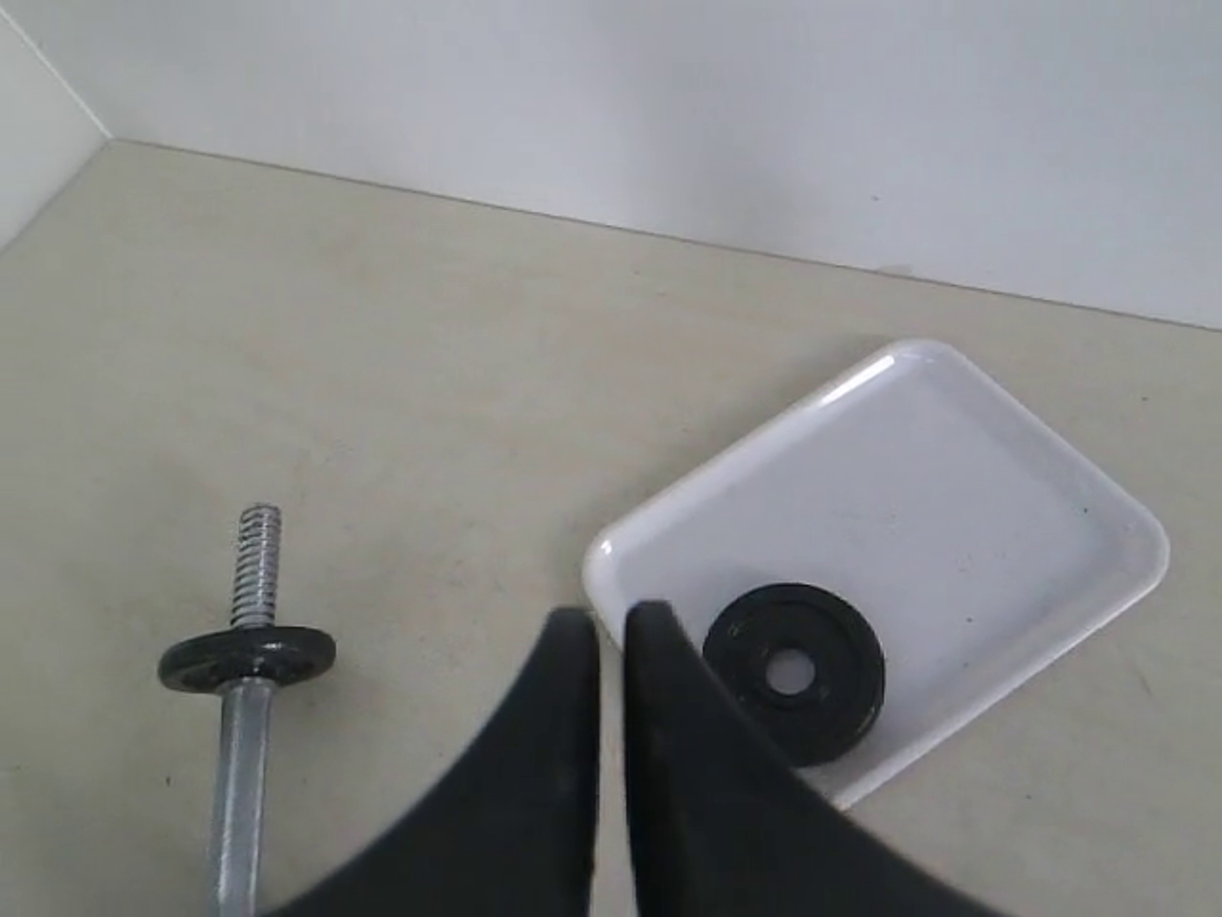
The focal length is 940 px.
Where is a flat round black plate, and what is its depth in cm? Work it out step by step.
Position in the image: (795, 673)
Edges: (745, 597), (865, 733)
Size in pixels = sqrt((865 - 745)**2 + (733 - 597)**2) = 181 px
Physical size ~ 9.3 cm
Depth = focal length * physical size / size in pixels = 940 * 9.3 / 181 = 48.3 cm
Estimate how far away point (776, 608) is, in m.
0.514
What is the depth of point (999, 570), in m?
0.505
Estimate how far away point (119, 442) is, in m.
0.739
